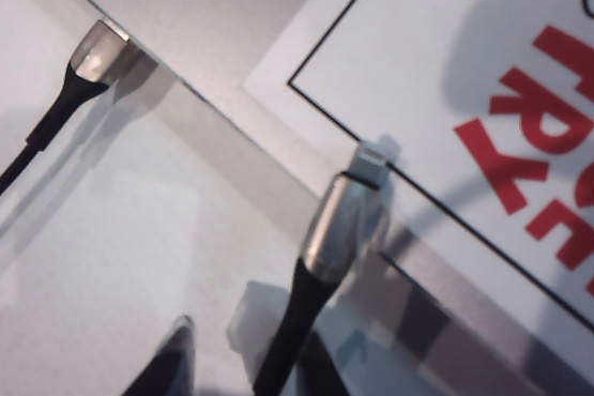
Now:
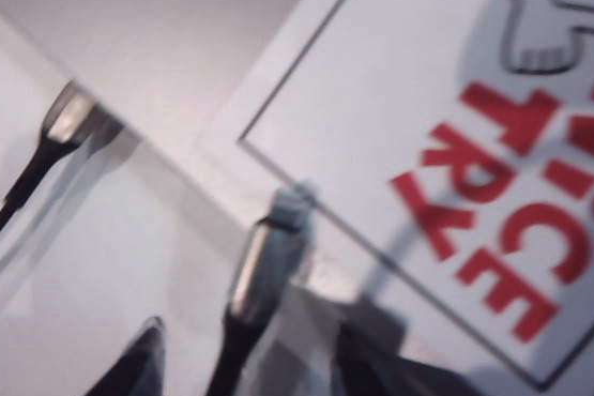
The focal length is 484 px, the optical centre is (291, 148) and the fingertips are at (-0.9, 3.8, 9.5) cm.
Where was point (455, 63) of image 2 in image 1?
[530, 7]
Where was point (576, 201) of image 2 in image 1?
out of view
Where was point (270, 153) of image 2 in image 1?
[321, 99]
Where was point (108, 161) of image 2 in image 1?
[135, 107]
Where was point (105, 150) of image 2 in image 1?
[131, 96]
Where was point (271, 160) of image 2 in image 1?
[323, 106]
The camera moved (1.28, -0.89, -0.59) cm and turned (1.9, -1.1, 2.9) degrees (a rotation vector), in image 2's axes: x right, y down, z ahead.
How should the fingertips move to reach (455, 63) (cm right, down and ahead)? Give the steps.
In image 1: (530, 7)
Lens distortion: small
Corrected for the turn = (530, 7) rotated by (-1.9, 1.1, -2.9) degrees = (532, 11)
Parallax in x = 532 - 455 = 77 px
Pixels from centre = 532 - 291 = 241 px
Depth = (focal length * move right - pixels from centre * move ahead) / parallax = (484 * 1.28 - 241 * (-0.59)) / 77 = (619.52 - (-142.19)) / 77 = 761.71 / 77 = 9.9 cm
Right of the camera = (x - centre x) * depth / focal length = (455 - 291) * 9.9 / 484 = 3.4 cm
Down from the camera = (y - centre y) * depth / focal length = (63 - 148) * 9.9 / 484 = -1.7 cm
From the fingertips = (right, down, depth) - fingertips = (3.4, -1.7, 9.9) - (-0.9, 3.8, 9.5) = (4.3, -5.5, 0.4) cm
Between the fingers? no
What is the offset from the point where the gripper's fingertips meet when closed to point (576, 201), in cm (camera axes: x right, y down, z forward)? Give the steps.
In image 1: out of view, so can't triangulate
Depth by eye ≈ 8.7 cm
Right of the camera = (x - centre x) * depth / focal length = (576 - 291) * 8.7 / 484 = 5.1 cm
Down from the camera = (y - centre y) * depth / focal length = (201 - 148) * 8.7 / 484 = 1.0 cm
From the fingertips = (right, down, depth) - fingertips = (5.1, 1.0, 8.7) - (-0.9, 3.8, 9.5) = (6.0, -2.8, -0.8) cm
Between the fingers? no
